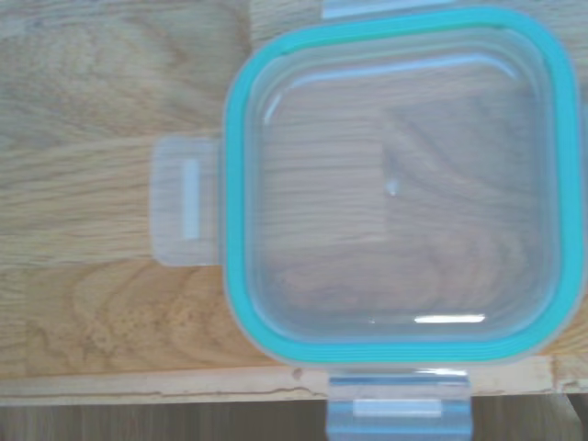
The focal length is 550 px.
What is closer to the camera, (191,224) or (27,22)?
(191,224)

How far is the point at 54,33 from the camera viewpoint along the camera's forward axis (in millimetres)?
239

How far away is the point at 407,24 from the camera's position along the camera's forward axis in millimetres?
206

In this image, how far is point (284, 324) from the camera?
20.8 cm

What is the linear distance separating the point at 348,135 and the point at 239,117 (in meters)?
0.043

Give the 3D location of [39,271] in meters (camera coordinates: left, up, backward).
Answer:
(0.110, -0.020, -0.232)

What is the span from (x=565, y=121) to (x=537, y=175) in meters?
0.020

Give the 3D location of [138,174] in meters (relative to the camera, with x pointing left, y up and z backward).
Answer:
(0.067, 0.021, -0.227)

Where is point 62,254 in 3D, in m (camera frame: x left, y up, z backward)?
(0.099, -0.012, -0.231)

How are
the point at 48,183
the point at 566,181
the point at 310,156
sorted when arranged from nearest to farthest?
1. the point at 566,181
2. the point at 310,156
3. the point at 48,183

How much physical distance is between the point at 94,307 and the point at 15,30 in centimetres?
12.6

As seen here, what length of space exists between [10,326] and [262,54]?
15.3 centimetres

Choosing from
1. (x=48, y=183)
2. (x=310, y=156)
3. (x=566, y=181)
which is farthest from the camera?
(x=48, y=183)

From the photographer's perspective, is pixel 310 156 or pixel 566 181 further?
pixel 310 156

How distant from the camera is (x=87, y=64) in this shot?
23.5 centimetres

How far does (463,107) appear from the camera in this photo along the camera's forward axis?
0.205 m

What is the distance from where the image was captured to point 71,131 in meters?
0.234

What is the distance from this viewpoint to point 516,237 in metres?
0.198

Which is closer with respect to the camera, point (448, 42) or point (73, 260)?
point (448, 42)

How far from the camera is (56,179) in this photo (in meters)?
0.234

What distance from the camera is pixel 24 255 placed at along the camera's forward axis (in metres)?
0.234

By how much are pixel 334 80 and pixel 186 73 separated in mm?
62

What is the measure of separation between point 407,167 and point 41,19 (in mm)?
170
